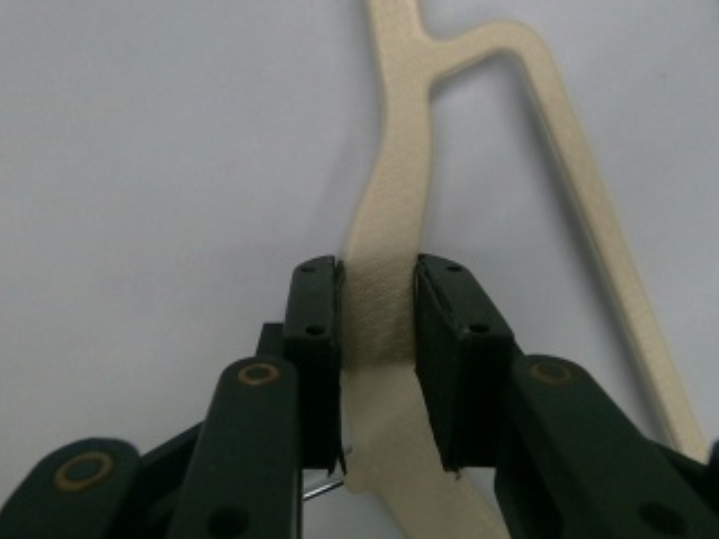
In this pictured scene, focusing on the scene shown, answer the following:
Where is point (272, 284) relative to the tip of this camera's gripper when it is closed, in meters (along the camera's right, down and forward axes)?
(-0.023, -0.004, 0.002)

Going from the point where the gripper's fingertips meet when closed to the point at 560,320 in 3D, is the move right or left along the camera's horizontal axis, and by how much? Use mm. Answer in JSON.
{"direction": "right", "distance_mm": 45}

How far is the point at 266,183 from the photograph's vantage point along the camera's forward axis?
0.371 ft

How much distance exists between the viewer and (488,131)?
114mm

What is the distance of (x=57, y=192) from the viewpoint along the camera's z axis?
0.11 m

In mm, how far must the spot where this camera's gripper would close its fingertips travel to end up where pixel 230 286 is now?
34

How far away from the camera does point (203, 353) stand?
117 mm

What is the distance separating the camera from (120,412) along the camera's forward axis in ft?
0.39

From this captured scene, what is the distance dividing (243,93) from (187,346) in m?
0.06

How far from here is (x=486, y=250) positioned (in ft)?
0.38

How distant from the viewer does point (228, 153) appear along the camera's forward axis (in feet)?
0.37

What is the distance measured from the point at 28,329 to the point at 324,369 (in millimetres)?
86

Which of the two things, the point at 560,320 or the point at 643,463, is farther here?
the point at 560,320

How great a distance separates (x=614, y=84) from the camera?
0.11 meters

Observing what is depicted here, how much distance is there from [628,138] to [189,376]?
11.8 centimetres

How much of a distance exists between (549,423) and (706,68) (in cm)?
9.8

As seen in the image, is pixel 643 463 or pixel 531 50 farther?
pixel 531 50

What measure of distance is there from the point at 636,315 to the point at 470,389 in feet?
0.21

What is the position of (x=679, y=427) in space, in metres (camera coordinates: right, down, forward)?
(0.078, 0.039, 0.123)

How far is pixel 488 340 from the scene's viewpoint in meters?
0.07

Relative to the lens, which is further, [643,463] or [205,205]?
[205,205]

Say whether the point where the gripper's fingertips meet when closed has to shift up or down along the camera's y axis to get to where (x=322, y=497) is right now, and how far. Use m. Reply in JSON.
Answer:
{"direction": "down", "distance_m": 0.042}

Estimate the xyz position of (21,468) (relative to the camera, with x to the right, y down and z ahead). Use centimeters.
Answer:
(-8.7, 5.1, 11.9)

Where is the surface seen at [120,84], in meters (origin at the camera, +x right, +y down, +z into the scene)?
(-0.055, -0.043, 0.109)

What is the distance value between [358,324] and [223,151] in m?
0.05
